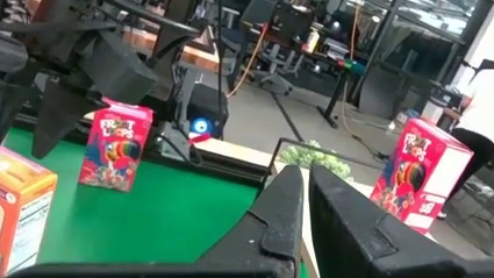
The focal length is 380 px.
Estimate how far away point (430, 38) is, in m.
4.890
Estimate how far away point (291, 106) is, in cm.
451.3
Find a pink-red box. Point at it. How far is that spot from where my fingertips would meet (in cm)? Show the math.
Where the fingertips would meet: at (314, 187), depth ≈ 10.9 cm
Pink-red box: at (122, 122), depth ≈ 52.0 cm
Forward = object depth - fingertip depth = 52.0 - 10.9 = 41.1 cm
Right of the fingertips ≈ -22.4 cm
Down from the fingertips ≈ -1.8 cm
Total distance = √(forward² + right² + down²) = √(41.1² + (-22.4)² + (-1.8)²) = 46.8 cm
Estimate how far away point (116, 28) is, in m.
0.337
